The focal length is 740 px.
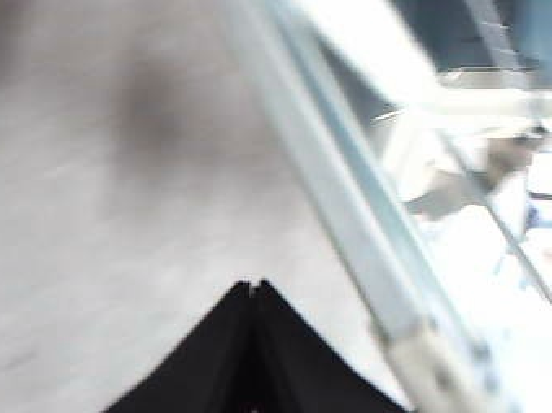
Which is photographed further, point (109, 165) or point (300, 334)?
point (109, 165)

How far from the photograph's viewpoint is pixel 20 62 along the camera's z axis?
20.2 centimetres

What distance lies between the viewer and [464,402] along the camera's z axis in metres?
0.18

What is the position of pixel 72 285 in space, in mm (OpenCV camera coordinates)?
(-62, 24, 227)

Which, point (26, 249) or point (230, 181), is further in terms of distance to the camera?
point (230, 181)

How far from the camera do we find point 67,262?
0.739 feet

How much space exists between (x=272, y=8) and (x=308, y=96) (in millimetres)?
22

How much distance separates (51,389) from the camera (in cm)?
22.3

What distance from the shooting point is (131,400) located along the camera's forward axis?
91 mm

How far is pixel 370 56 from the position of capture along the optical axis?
31.3 centimetres

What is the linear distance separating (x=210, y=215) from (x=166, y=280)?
0.121 ft

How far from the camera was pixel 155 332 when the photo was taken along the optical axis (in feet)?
0.88

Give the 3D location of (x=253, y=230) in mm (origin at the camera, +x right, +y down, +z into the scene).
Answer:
(-10, 10, 331)

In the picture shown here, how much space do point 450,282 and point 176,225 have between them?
0.358 feet

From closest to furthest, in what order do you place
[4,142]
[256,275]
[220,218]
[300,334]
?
[300,334] → [4,142] → [220,218] → [256,275]

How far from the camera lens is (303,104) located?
167 millimetres

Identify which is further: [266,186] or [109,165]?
[266,186]

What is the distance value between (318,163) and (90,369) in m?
0.12

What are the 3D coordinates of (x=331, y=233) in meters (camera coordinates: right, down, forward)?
(0.013, 0.006, 0.174)

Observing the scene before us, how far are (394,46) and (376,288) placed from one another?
16.4 cm

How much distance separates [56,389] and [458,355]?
0.12 metres

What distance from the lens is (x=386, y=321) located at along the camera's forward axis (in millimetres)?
176

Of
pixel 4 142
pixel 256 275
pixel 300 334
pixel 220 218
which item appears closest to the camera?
pixel 300 334
